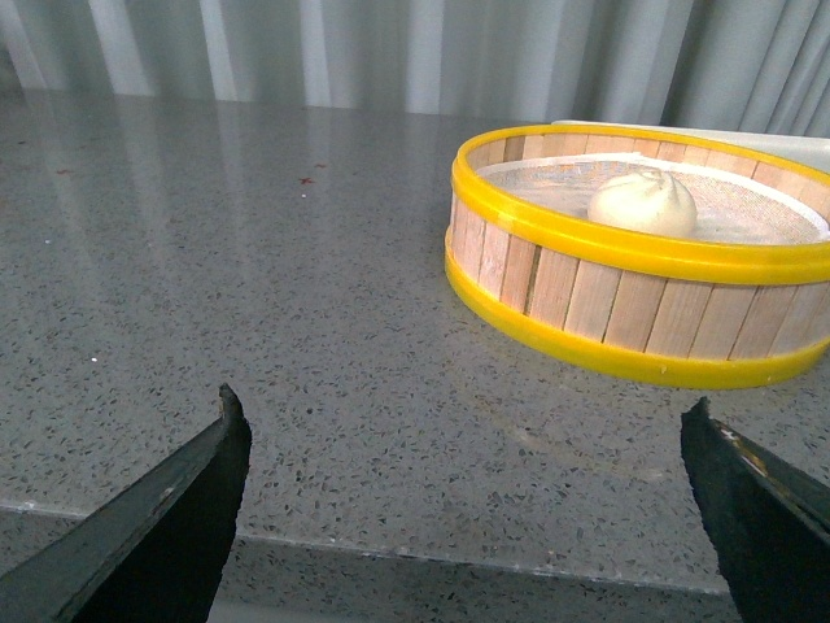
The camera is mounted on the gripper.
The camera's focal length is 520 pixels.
Operator: Which direction and how far sideways to align the fingertips with the basket near <623, 313>? Round it. Reply in plain English.
Robot: Around 0.08 m right.
Operator: What forward distance along the gripper's axis separates the fingertips from the basket near <623, 313>? Round it. Reply in plain English.
Robot: 0.11 m ahead.
